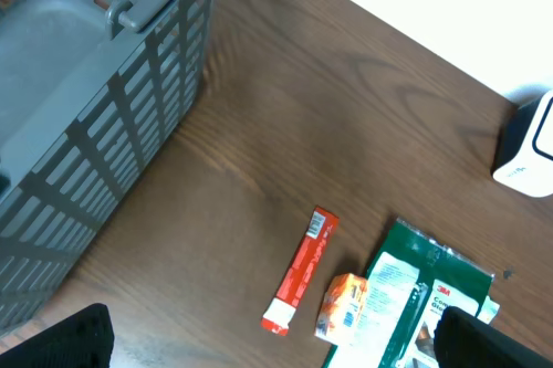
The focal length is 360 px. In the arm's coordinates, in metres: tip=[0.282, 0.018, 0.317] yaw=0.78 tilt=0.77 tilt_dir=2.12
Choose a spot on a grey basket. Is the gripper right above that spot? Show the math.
Grey basket: at (34, 197)
Where the gripper would land: (212, 309)
Error right in the picture ≈ -0.116 m
Error up in the picture ≈ 0.064 m
Picture right, in the arm's axes = (cos(yaw), sin(yaw)) = (cos(0.78), sin(0.78)) = (0.711, 0.703)
Picture up, in the arm's axes = (-sin(yaw), cos(yaw)) = (-0.703, 0.711)
Move = error right × picture right + error up × picture up = -0.116 × (0.711, 0.703) + 0.064 × (-0.703, 0.711) = (-0.127, -0.036) m
Target = tip + move = (0.282, 0.018) + (-0.127, -0.036) = (0.155, -0.018) m
Distance to move = √((-0.127)² + (-0.036)²) = 0.132 m
Lined up (within 0.02 m)? 0.132 ≥ 0.02, so no
